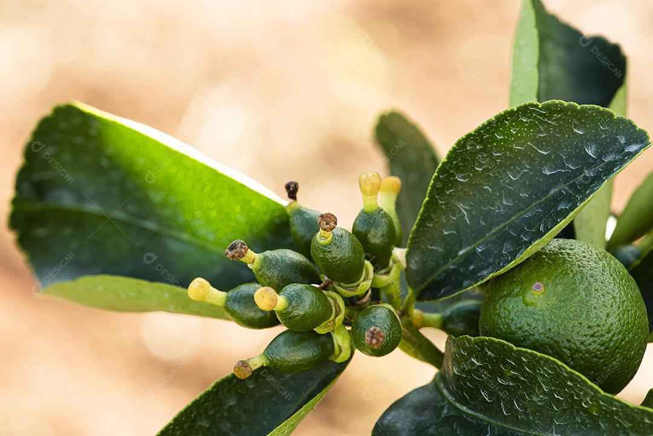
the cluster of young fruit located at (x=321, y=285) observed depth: 22.1 cm.
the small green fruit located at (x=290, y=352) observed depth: 21.1 cm.
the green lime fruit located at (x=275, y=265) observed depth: 21.2 cm.
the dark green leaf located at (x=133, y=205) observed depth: 25.3 cm.
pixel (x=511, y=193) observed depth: 21.4 cm.
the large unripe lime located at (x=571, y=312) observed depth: 20.2 cm.
